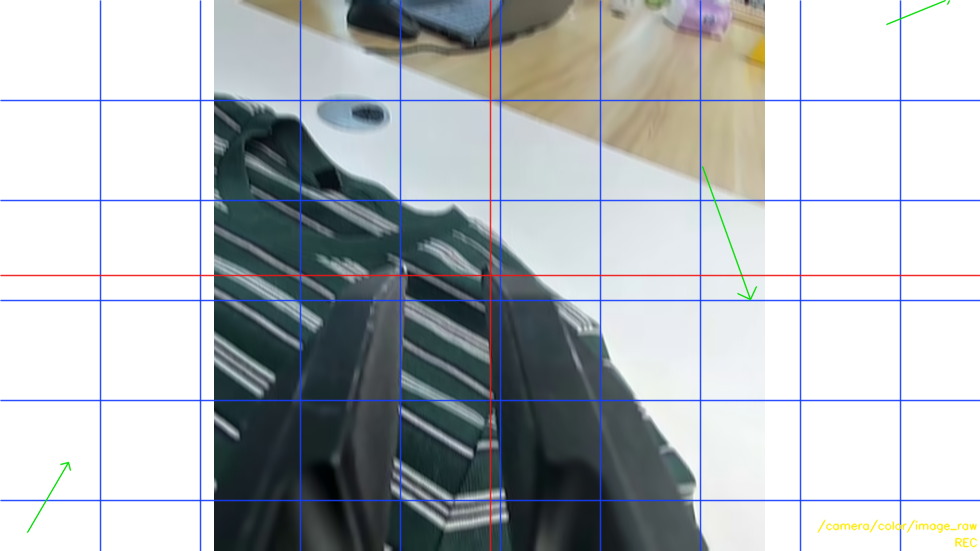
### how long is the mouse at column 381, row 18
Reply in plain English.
9.2 cm, roughly.

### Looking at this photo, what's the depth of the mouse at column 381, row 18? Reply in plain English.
That's 52.8 cm.

